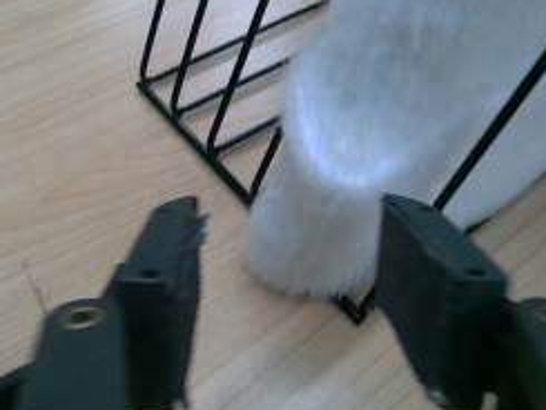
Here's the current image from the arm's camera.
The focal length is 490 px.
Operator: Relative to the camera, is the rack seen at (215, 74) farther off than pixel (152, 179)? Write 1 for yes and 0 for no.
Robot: 1
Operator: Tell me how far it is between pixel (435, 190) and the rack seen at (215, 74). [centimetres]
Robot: Close to 14.3 cm.
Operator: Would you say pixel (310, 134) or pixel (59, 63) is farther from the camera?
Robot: That's pixel (59, 63).
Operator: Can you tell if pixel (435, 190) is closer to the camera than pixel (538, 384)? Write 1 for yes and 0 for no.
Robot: 0
